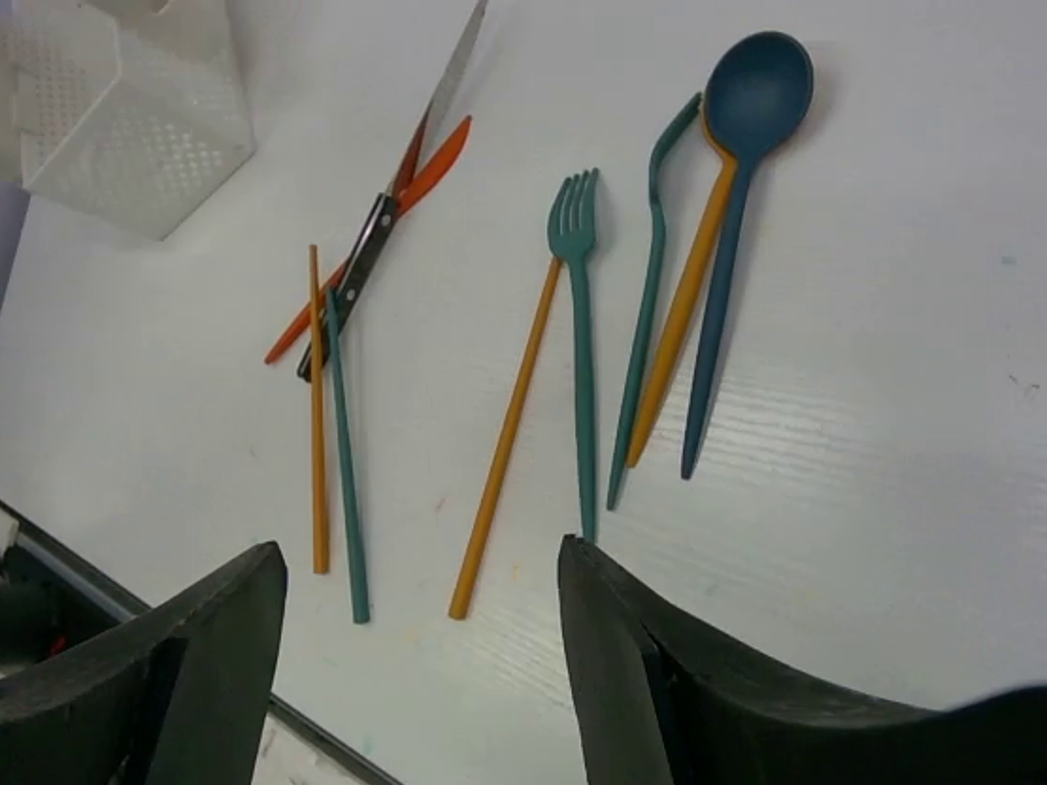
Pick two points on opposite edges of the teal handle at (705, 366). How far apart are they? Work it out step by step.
Real size ≈ 12.7 cm
Opposite edges: (686, 478), (742, 163)
Apparent size = √((742 - 686)² + (478 - 163)²) = 320 px
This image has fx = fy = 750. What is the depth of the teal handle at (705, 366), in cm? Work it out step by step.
Depth = focal length · real size / apparent size = 750 · 12.7 / 320 = 29.8 cm
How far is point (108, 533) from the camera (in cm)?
56.3
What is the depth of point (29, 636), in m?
0.544
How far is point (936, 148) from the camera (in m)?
0.262
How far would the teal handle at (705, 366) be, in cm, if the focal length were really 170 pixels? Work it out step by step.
Depth = focal length · real size / apparent size = 170 · 12.7 / 320 = 6.7 cm
